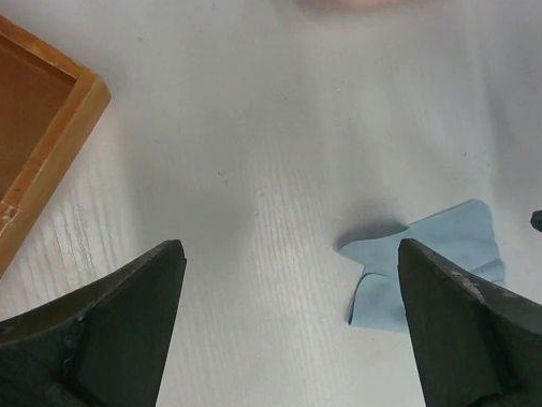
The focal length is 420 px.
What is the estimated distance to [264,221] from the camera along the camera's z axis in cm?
24.3

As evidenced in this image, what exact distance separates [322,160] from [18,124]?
6.25 inches

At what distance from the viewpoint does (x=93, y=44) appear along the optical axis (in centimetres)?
21.4

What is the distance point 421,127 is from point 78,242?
0.696ft

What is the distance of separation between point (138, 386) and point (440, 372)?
0.249 feet

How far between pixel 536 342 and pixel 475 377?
0.082 feet

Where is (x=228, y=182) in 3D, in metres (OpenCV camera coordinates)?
(-0.024, -0.012, 0.236)

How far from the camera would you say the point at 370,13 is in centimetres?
25.1

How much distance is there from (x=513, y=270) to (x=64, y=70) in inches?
11.93

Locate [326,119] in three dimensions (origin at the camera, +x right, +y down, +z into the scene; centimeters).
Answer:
(3.4, -5.0, 24.8)

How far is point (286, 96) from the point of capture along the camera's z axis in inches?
9.50

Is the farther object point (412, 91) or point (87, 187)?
point (412, 91)

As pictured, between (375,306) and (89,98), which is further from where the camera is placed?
(375,306)

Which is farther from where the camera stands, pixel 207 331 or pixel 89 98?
pixel 207 331

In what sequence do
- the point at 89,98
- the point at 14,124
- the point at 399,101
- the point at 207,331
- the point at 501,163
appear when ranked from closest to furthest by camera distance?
the point at 89,98 < the point at 14,124 < the point at 207,331 < the point at 399,101 < the point at 501,163

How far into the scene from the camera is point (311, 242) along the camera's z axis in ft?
0.82

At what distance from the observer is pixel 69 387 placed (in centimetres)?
7.5

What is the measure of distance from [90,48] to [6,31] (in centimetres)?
5.1

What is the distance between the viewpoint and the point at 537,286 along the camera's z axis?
0.30 m

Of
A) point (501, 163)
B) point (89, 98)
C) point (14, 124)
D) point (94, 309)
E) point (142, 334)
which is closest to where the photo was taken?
point (94, 309)

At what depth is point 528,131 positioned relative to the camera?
28.8 cm

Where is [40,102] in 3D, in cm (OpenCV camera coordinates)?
(-11.2, -4.9, 20.8)

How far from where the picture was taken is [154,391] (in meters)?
0.12
